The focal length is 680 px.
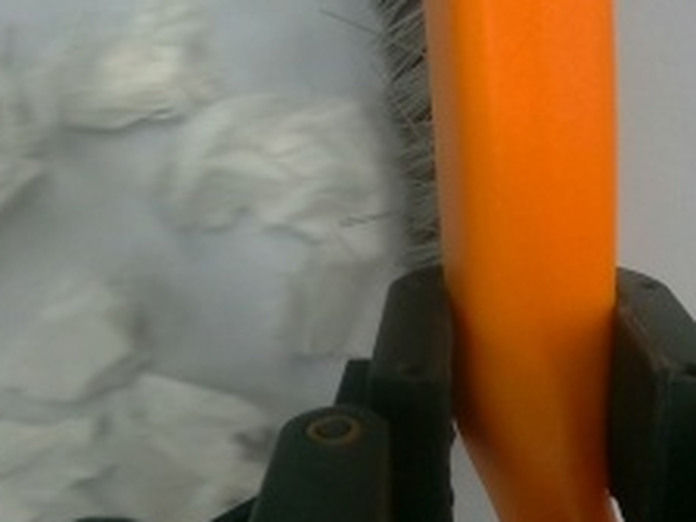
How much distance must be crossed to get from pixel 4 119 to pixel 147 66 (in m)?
0.033

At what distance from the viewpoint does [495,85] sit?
0.082m

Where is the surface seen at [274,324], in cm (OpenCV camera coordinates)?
(-1.6, 1.5, 16.1)

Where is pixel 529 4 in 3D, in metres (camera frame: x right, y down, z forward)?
(0.022, -0.031, 0.080)

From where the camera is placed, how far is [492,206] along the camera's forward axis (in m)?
0.084

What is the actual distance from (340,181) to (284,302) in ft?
0.104

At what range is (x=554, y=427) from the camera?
3.38 inches

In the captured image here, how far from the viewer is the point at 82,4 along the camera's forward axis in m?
0.178

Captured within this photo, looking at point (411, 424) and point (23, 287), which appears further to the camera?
point (23, 287)

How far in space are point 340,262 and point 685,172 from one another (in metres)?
0.089

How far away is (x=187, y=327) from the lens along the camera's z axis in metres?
0.161

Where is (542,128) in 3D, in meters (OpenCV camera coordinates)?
(0.024, -0.016, 0.082)

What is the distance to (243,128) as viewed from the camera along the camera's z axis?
0.555 ft

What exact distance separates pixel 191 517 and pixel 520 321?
0.101 meters

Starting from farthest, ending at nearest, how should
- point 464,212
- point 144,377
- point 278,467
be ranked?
point 144,377 → point 464,212 → point 278,467

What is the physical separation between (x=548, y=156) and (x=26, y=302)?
0.128 metres

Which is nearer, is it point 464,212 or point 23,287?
point 464,212

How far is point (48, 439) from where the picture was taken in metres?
0.160

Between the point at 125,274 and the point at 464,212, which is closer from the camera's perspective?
the point at 464,212

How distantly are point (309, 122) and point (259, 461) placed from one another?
80 mm

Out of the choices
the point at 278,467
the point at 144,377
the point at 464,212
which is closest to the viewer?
the point at 278,467

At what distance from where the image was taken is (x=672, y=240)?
157 mm

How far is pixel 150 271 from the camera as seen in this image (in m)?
0.164
